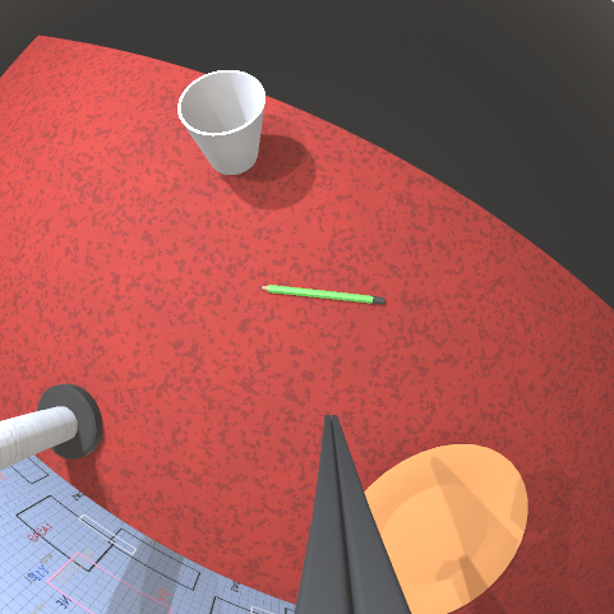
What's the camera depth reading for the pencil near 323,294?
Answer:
0.385 m
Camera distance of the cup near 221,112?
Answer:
0.366 m
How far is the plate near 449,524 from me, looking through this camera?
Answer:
0.365 m
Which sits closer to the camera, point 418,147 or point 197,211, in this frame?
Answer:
point 197,211
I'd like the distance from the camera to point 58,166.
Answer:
0.392 m
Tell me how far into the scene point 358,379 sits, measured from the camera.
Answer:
0.384 m
